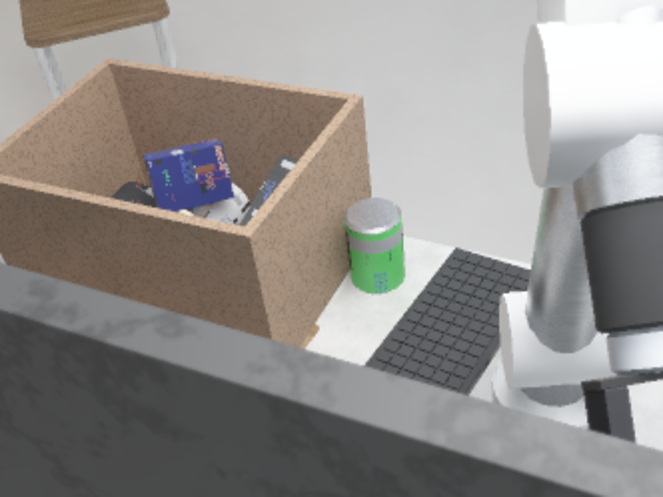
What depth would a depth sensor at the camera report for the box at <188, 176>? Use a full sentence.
Looking through the camera, the box at <188, 176> is about 1.157 metres away.
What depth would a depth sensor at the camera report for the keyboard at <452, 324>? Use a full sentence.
Looking through the camera, the keyboard at <452, 324> is about 1.080 metres away.
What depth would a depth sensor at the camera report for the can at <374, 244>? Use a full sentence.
Looking through the camera, the can at <374, 244> is about 1.100 metres away.
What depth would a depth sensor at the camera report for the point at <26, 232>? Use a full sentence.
Looking through the camera, the point at <26, 232> is about 1.097 metres away.
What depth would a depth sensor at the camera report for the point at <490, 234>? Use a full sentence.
Looking through the camera, the point at <490, 234> is about 2.461 metres away.
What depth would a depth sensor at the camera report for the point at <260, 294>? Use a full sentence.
Looking through the camera, the point at <260, 294> is about 0.974 metres away.
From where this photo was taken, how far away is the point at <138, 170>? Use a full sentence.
In camera coordinates, the point at <138, 170> has a depth of 1.371 metres.
